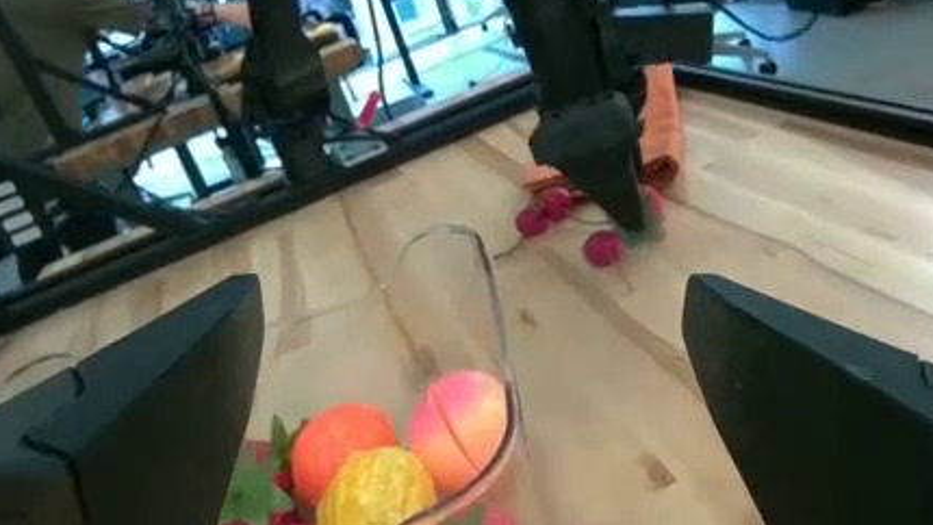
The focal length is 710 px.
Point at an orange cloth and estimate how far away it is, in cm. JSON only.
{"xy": [662, 133], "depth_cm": 57.3}
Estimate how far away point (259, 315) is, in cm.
10.2
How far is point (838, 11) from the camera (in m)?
3.290
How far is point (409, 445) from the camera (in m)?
0.304
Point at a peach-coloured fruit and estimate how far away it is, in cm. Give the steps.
Location: (461, 411)
Edge pixels: (429, 469), (491, 375)
Span in the image = sqrt((491 - 429)^2 + (469 - 375)^2) = 113 px
Actual span: about 5.0 cm
Distance = focal length * actual span / span in the image = 710 * 5.0 / 113 = 31.4 cm
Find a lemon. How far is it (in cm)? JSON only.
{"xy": [378, 491], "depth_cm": 27.2}
